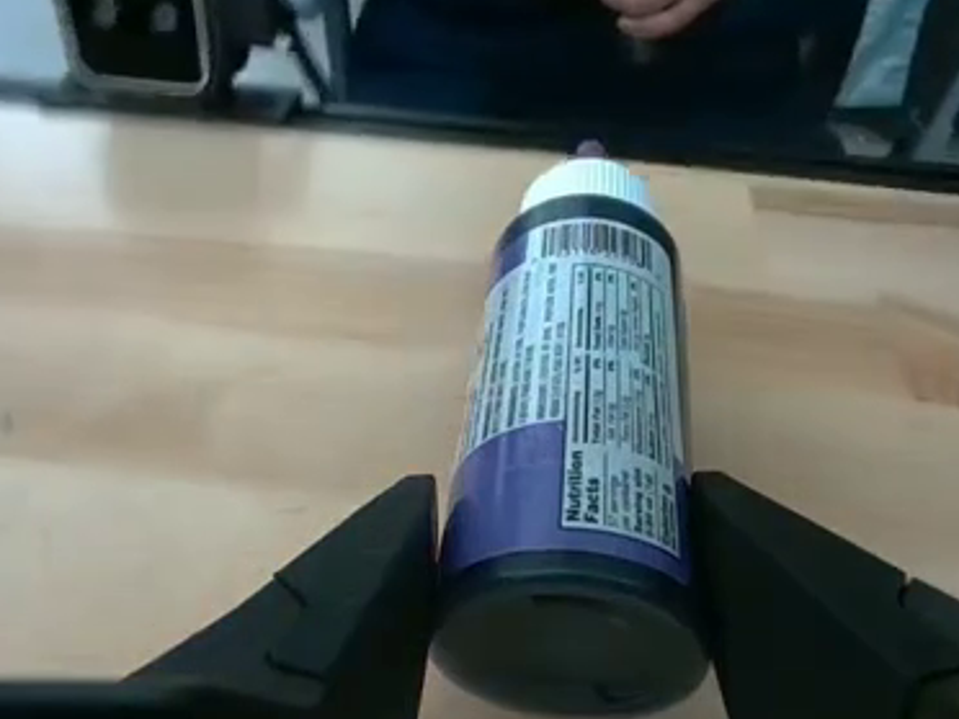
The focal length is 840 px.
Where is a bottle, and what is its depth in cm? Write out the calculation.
Pixel: (578, 390)
Endpoints: (462, 431), (687, 431)
Size in the image = 687 - 462 = 225 px
Real size ≈ 3.0 cm
Distance = focal length · real size / size in the image = 840 · 3.0 / 225 = 11.2 cm
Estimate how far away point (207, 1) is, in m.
0.23
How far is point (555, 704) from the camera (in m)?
0.10
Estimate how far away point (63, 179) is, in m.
0.24
